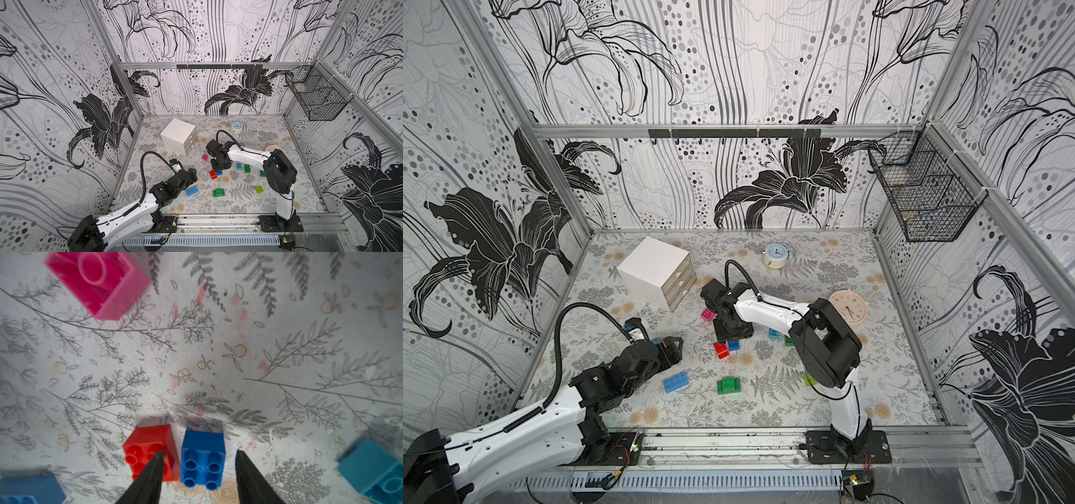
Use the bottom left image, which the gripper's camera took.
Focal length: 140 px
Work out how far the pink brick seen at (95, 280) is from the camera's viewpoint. 7.1 cm.
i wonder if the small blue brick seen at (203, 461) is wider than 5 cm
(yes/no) No.
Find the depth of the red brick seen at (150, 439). 10.3 cm.
